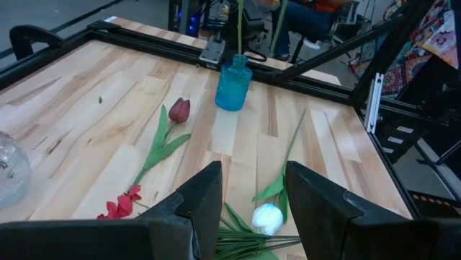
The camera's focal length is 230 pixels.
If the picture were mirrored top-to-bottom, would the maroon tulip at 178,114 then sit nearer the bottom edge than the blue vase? no
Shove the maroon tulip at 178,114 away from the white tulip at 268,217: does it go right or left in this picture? left
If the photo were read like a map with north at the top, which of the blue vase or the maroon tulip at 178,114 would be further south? the maroon tulip
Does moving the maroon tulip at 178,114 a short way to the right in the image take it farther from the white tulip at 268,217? no
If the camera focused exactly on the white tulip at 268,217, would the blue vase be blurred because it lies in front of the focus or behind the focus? behind the focus
